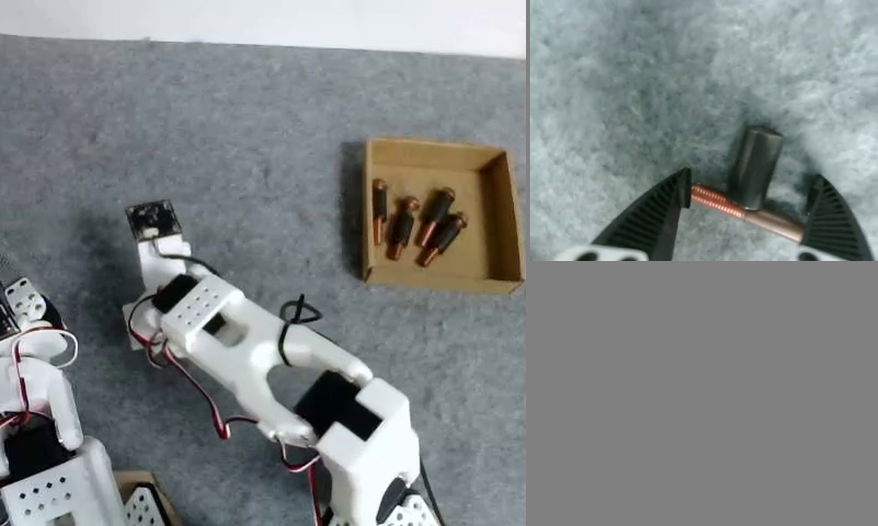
(1) Depth of the dark sleeve at [758, 158] from the viewer (centimeters)? Digits only.
Solution: 10.3
(2) i need the depth for the copper bolt at [718, 202]
I need it in centimeters. Digits only.
Solution: 11.7
(3) Tell me if the point at [746, 105] is nearer to the camera than 30 cm.
Solution: yep
